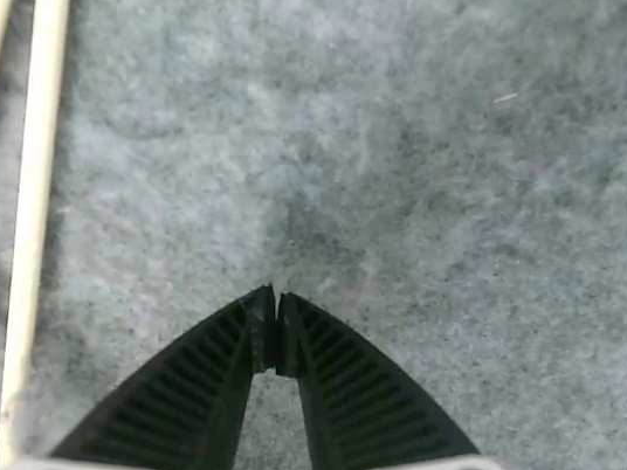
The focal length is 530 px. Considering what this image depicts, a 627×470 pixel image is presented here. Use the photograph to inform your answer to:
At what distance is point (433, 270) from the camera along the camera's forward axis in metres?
0.127

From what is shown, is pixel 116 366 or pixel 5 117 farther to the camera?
pixel 116 366

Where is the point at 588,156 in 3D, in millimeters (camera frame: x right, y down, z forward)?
(61, -18, 117)

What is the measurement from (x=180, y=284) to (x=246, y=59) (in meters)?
0.055

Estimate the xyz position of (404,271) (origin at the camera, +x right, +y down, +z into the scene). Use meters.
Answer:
(0.022, 0.009, 0.127)

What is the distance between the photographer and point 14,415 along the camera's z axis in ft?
0.434

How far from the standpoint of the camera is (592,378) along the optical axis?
0.140m

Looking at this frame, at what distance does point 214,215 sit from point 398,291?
48 mm

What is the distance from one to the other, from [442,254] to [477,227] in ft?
0.034

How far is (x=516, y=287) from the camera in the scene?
12.9cm

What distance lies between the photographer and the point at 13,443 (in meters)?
0.136

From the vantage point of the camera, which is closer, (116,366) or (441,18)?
(441,18)

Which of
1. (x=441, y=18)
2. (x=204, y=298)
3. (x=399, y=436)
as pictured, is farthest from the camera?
(x=204, y=298)

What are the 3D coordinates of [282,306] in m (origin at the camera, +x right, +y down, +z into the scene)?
(-0.007, 0.017, 0.122)

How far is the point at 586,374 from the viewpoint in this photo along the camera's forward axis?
0.139 m

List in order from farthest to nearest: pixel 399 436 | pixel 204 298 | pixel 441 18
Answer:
1. pixel 204 298
2. pixel 441 18
3. pixel 399 436

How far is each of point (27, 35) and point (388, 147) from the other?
0.079 m

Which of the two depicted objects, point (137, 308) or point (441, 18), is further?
point (137, 308)

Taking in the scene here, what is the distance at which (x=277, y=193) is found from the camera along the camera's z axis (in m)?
0.120

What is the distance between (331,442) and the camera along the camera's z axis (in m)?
0.084

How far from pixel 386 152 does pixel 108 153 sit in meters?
0.061

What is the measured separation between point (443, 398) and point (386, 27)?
0.311 ft

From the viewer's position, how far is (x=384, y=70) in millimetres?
110
